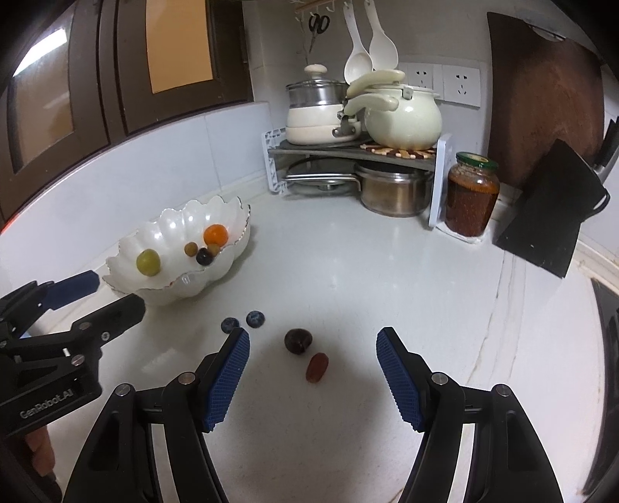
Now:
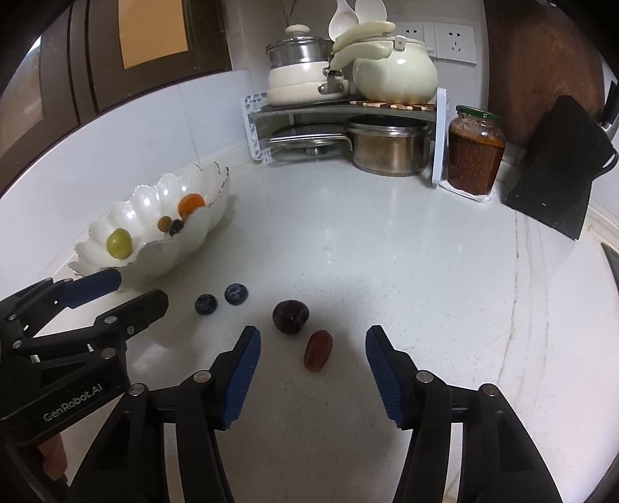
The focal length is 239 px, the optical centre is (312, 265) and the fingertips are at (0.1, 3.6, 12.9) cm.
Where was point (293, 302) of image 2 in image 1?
[300, 330]
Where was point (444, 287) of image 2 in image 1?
[426, 322]
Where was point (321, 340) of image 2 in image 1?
[319, 361]
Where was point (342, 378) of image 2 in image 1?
[334, 391]
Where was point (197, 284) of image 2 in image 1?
[223, 308]
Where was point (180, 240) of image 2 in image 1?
[210, 269]
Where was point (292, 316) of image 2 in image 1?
[299, 341]
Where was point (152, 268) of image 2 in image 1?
[184, 292]
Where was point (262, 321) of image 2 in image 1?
[275, 343]
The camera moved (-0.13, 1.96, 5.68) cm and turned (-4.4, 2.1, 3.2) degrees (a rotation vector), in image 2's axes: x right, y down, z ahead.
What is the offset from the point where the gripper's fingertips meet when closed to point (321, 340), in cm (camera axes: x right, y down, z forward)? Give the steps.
In image 1: (319, 361)
Lens distortion: small
Without the rotation = (319, 361) rotated by (4.4, -2.1, -3.2) degrees = (315, 340)
Parallax in x = 315 - 321 = -6 px, too small to triangulate
Estimated depth ≈ 16.6 cm
Right of the camera ≈ 0.6 cm
Down from the camera ≈ 5.4 cm
Offset = (right, down, depth) - fingertips = (0.6, 5.4, 16.6) - (0.1, 3.6, 12.9) = (0.5, 1.8, 3.7) cm
Would closing now pinch that exact spot? no
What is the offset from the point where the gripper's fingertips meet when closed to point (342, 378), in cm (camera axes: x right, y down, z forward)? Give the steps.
In image 1: (334, 391)
Lens distortion: too large to triangulate
Estimated depth ≈ 15.7 cm
Right of the camera ≈ 2.2 cm
Down from the camera ≈ 8.1 cm
Offset = (right, down, depth) - fingertips = (2.2, 8.1, 15.7) - (0.1, 3.6, 12.9) = (2.1, 4.5, 2.8) cm
Would closing now pinch that exact spot? no
